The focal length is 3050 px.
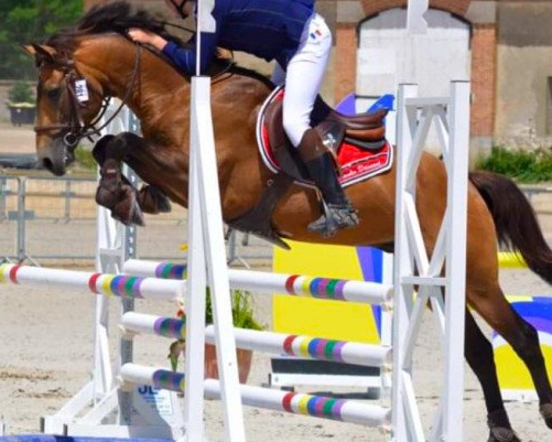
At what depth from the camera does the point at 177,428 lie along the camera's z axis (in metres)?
13.5

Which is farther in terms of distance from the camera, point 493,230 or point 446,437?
point 493,230

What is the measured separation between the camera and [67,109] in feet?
39.8

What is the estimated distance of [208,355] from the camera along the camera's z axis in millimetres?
15159

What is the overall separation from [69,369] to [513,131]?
139 feet

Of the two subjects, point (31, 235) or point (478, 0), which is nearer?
point (31, 235)

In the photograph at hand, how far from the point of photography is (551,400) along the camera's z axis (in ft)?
42.2

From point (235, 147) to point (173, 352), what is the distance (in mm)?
2031

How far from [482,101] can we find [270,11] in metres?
48.7

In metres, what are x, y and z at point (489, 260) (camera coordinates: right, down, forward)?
(0.90, 0.17, 12.87)

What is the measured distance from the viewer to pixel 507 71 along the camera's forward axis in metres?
60.0

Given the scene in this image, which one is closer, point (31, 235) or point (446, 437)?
point (446, 437)

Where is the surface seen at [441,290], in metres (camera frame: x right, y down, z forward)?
(0.59, 0.25, 10.92)

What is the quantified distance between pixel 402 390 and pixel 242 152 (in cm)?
163

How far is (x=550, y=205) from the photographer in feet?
134

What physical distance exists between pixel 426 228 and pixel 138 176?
122cm

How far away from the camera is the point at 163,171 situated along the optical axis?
11.8 meters

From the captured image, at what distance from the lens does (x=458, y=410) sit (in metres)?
10.2

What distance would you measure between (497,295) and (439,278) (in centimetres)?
242

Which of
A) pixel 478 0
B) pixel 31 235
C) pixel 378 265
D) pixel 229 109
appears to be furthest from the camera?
pixel 478 0

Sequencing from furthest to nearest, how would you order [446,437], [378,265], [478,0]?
[478,0] > [378,265] > [446,437]

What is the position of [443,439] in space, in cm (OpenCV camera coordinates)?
(57, 74, 1035)

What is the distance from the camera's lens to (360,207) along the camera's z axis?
1235 cm
